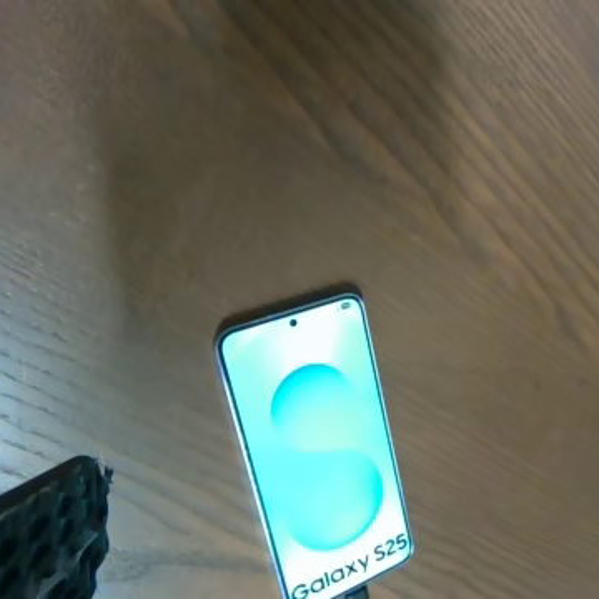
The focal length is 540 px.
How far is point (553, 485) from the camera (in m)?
0.337
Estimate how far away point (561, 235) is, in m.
0.319
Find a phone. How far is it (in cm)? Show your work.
Pixel: (298, 368)
Opposite edges: (246, 467), (388, 431)
Size in the image = √((388 − 246)² + (467 − 431)²) = 146 px
True size ≈ 7.0 cm
Distance = focal length × true size / size in the image = 540 × 7.0 / 146 = 25.9 cm
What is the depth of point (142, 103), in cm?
21.1
